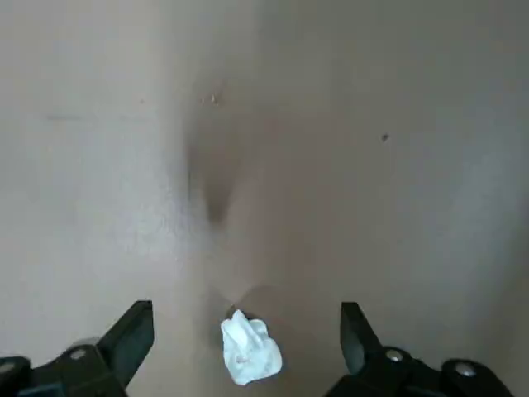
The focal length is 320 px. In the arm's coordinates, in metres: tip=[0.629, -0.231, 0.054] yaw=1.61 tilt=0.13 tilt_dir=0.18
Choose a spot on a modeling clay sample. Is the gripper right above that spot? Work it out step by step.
Modeling clay sample: at (250, 350)
Where the gripper would land: (252, 261)
Gap right in the picture: about -0.002 m
Gap up in the picture: about -0.057 m
Picture right, in the arm's axes = (cos(yaw), sin(yaw)) = (cos(1.61), sin(1.61)) = (-0.039, 0.999)
Picture up, in the arm's axes = (-sin(yaw), cos(yaw)) = (-0.999, -0.039)
Move = gap right * picture right + gap up * picture up = -0.002 * (-0.039, 0.999) + (-0.057) * (-0.999, -0.039) = (0.057, 0.000) m
Goal = tip + move = (0.629, -0.231) + (0.057, 0.000) = (0.686, -0.231) m
Distance to move = sqrt(0.057^2 + 0.000^2) = 0.057 m
Lined up (within 0.02 m)? 0.057 >= 0.02, so no
